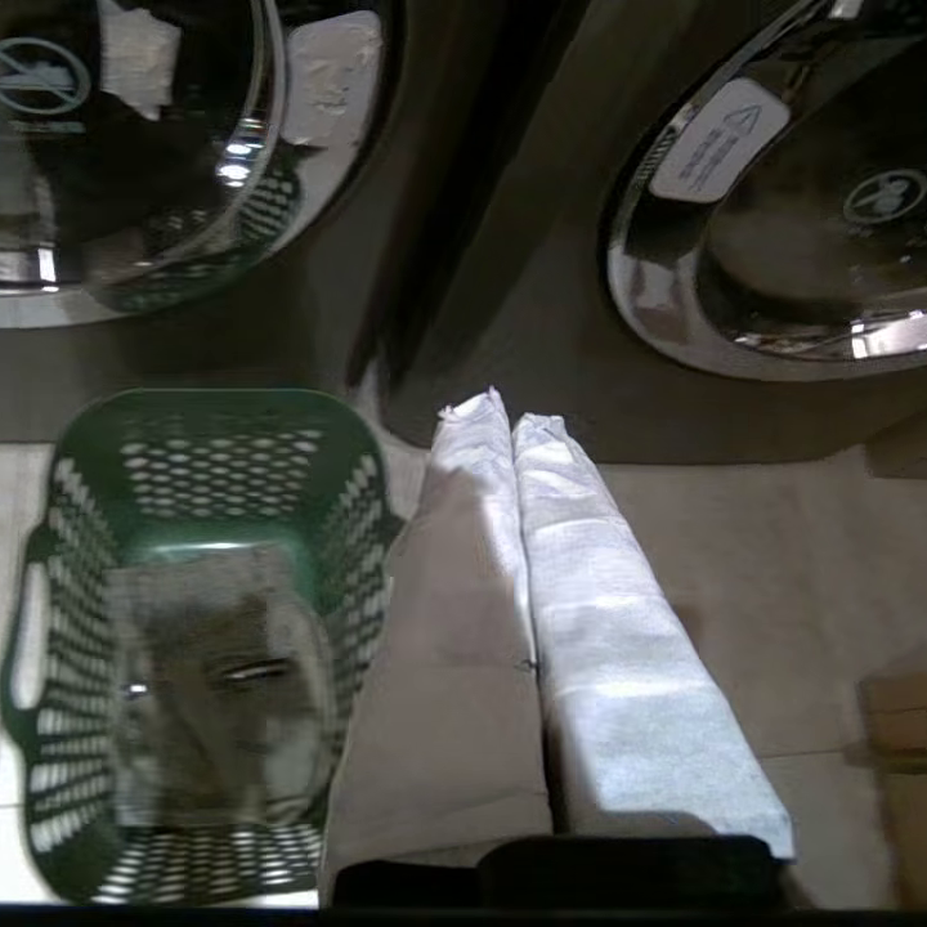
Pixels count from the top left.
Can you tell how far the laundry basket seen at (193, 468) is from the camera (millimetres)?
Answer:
814 mm
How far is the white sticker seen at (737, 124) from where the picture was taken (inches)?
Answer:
19.7 in
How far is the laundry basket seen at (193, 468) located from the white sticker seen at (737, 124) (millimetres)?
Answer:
557 mm
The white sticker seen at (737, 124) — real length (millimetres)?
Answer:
89 mm
